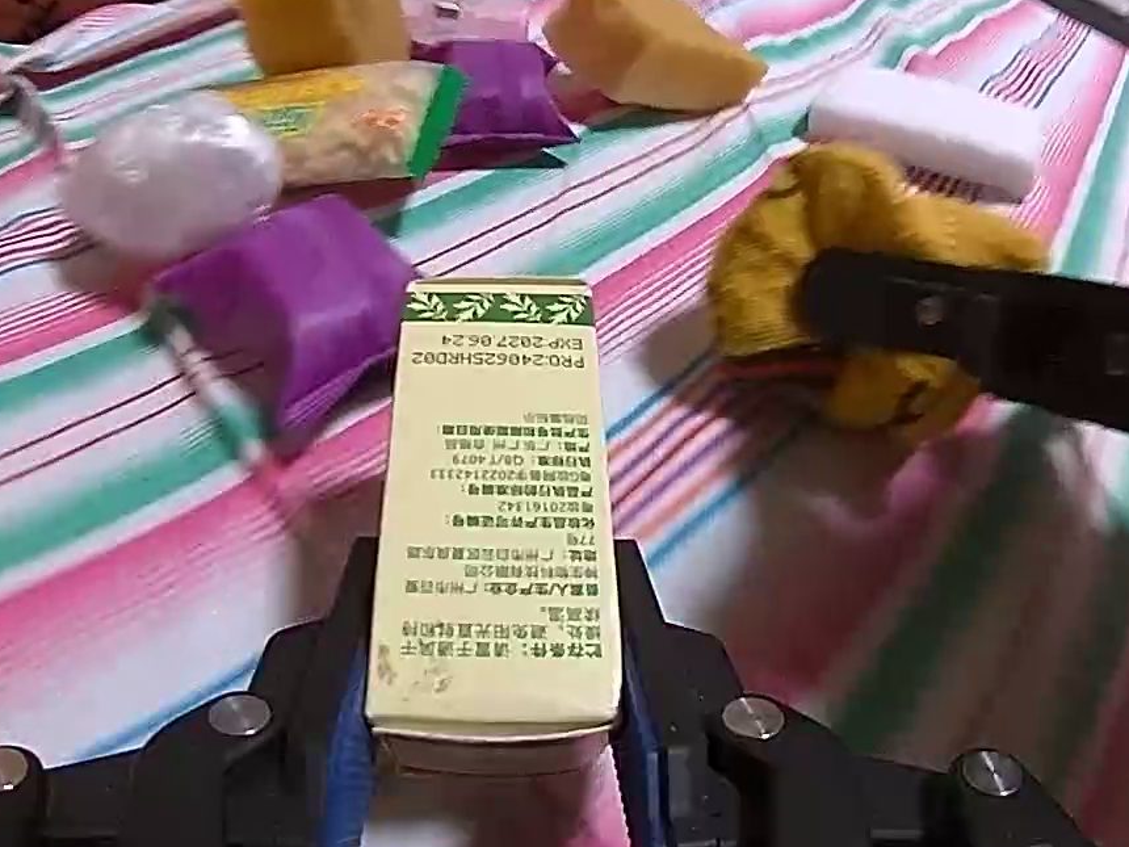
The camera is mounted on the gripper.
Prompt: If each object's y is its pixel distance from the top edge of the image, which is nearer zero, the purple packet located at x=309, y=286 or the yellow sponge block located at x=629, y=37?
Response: The yellow sponge block

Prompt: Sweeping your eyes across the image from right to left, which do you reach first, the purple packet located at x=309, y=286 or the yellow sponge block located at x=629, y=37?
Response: The yellow sponge block

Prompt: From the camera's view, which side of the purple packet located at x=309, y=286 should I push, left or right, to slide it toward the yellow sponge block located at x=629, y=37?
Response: Left

